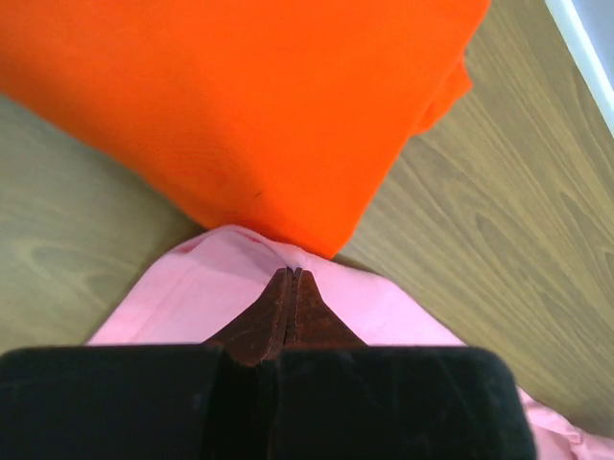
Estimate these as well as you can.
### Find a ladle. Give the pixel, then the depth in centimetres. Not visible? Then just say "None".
None

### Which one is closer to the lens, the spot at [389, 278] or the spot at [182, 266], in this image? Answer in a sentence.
The closer one is the spot at [182, 266].

